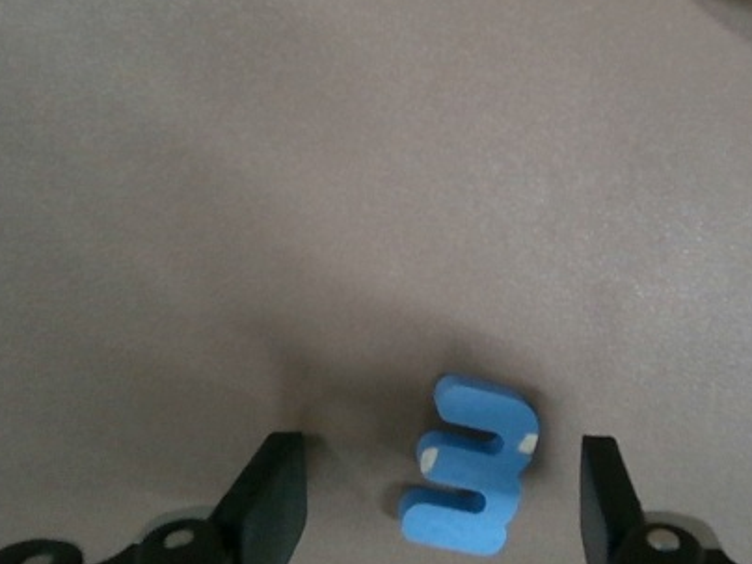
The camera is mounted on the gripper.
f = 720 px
At what distance from the camera does the blue letter appear? Tell me briefly.
15.5 centimeters, roughly.

Can u tell how long the blue letter is
Tell me briefly.
Estimated 3.7 centimeters.

Is the blue letter more than 1 centimeter in width?
Yes.

